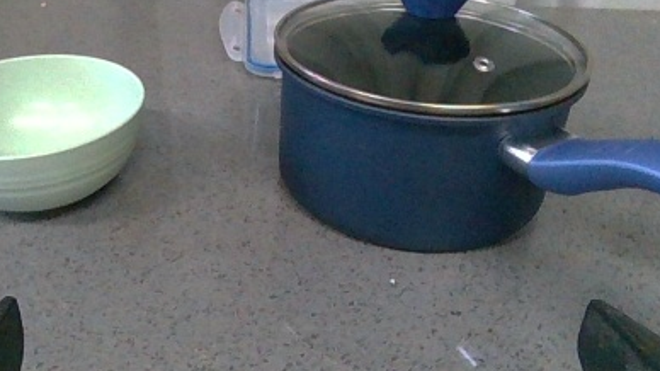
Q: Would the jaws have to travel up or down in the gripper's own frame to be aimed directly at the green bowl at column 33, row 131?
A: Down
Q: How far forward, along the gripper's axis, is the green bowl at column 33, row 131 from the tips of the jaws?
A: 324 millimeters
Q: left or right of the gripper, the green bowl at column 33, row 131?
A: Left
